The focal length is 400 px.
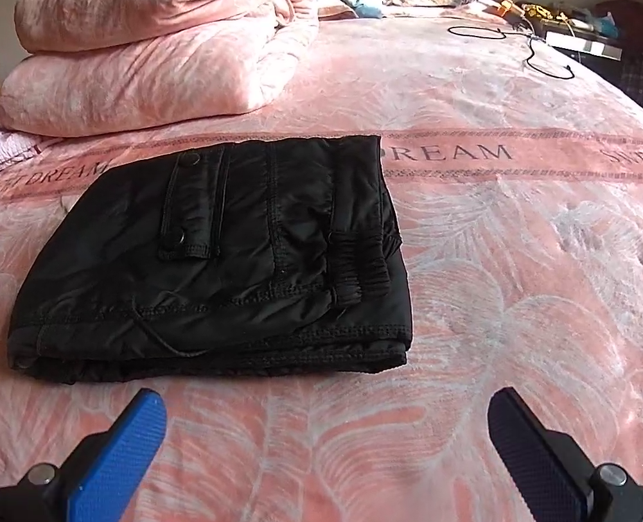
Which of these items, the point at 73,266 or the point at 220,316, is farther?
the point at 73,266

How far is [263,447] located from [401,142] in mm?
416

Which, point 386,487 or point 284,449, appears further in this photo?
point 284,449

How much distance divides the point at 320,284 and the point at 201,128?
45.8cm

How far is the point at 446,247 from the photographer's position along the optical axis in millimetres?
356

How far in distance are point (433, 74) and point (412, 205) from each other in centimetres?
45.4

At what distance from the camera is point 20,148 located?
2.139 feet

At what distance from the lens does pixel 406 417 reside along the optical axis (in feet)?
0.802

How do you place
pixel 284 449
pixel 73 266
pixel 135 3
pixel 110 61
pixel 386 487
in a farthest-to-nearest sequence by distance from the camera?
1. pixel 110 61
2. pixel 135 3
3. pixel 73 266
4. pixel 284 449
5. pixel 386 487

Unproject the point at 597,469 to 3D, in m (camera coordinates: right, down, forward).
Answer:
(0.061, 0.045, 0.062)

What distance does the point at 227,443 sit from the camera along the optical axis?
24.4cm

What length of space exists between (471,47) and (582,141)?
0.529 m

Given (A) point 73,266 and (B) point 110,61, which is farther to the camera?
(B) point 110,61

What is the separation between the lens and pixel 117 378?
10.68 inches

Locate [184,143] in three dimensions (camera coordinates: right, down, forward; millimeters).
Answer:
(-210, -182, 562)

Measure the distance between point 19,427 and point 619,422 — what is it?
1.613 ft

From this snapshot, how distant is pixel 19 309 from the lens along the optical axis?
0.251 m

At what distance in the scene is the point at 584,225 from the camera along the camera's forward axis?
1.186 feet

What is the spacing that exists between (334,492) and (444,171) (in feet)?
1.208

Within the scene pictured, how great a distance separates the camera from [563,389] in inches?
9.40

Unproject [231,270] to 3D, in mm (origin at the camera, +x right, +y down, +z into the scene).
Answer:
(-62, 6, 270)

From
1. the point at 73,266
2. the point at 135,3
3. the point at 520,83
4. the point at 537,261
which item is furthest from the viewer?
the point at 520,83

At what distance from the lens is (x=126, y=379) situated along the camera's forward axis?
0.898 feet
